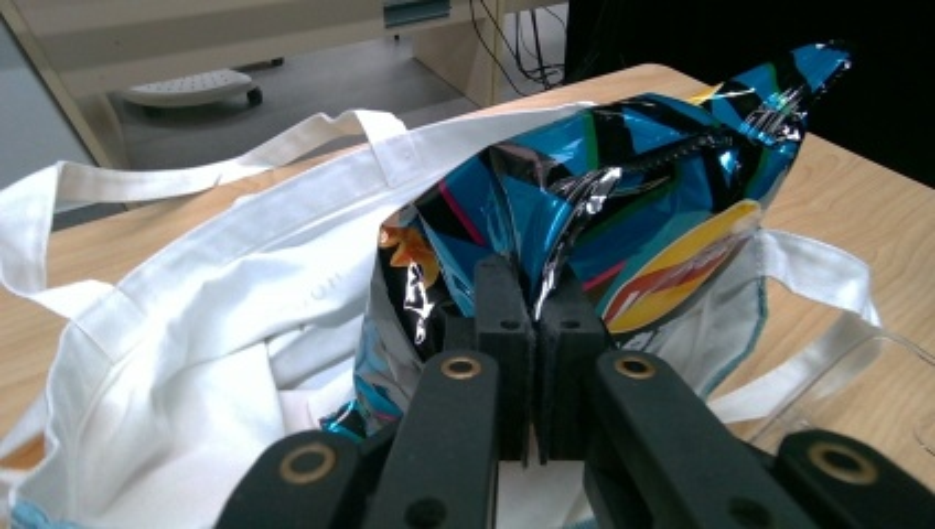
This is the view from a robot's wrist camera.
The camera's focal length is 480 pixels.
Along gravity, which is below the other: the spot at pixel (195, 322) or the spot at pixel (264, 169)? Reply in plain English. Of the spot at pixel (195, 322) and the spot at pixel (264, 169), the spot at pixel (264, 169) is lower.
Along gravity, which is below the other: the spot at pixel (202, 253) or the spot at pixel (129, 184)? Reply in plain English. Of the spot at pixel (202, 253) and the spot at pixel (129, 184), the spot at pixel (129, 184) is lower.
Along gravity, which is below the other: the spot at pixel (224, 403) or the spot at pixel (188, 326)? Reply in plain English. Of the spot at pixel (224, 403) and the spot at pixel (188, 326), the spot at pixel (224, 403) is lower.
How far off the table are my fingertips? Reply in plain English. The fingertips are 15.4 cm off the table.
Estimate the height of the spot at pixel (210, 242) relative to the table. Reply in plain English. Relative to the table, the height of the spot at pixel (210, 242) is 6.4 cm.
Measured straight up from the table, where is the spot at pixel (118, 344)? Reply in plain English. The spot at pixel (118, 344) is 6.3 cm above the table.
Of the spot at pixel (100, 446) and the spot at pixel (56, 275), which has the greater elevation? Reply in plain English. Of the spot at pixel (100, 446) and the spot at pixel (56, 275), the spot at pixel (100, 446) is higher.
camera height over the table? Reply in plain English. The camera is 24.0 cm above the table.
